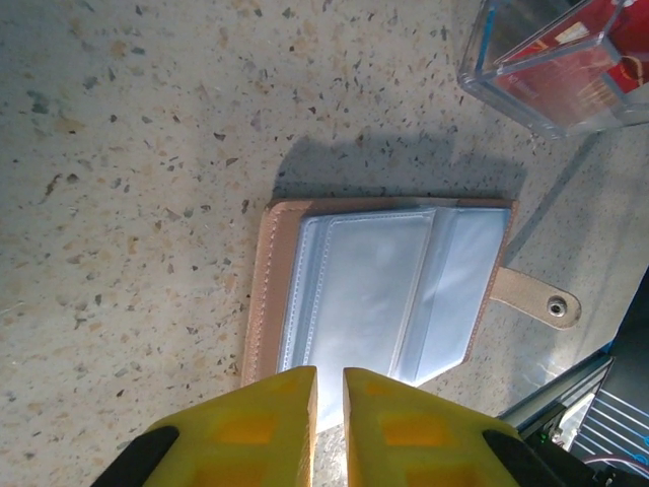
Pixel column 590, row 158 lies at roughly 27.5 cm from the camera.
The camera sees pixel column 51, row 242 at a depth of 8.9 cm.
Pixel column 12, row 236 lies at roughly 8.4 cm from the camera.
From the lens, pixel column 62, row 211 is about 8.8 cm away.
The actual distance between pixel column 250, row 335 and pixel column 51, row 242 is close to 6.4 cm.
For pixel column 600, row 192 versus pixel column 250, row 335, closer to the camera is pixel column 250, row 335.
